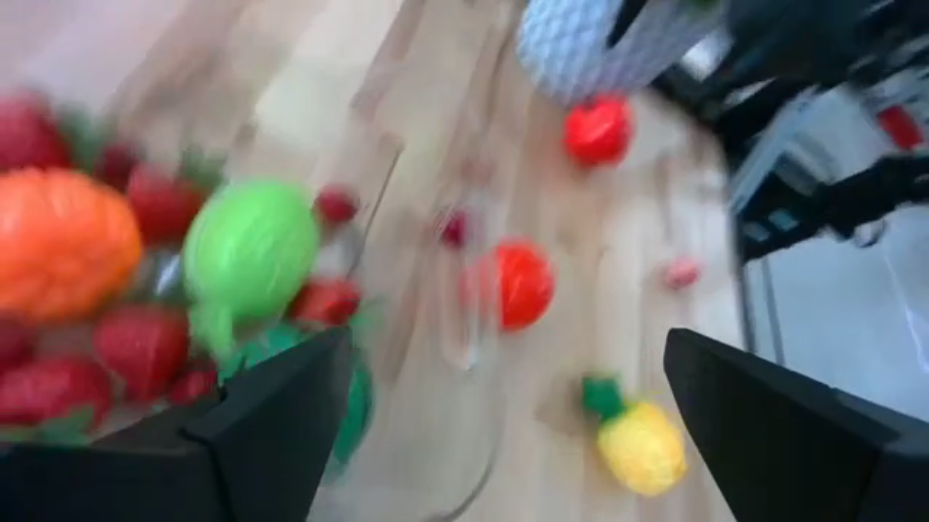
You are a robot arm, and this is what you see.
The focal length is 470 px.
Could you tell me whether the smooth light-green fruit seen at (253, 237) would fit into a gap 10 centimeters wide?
yep

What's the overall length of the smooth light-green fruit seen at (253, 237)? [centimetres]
7.2 centimeters

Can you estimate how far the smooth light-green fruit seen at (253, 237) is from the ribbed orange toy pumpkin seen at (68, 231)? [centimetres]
5.8 centimeters

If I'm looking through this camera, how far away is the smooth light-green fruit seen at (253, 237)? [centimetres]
18.9 centimeters

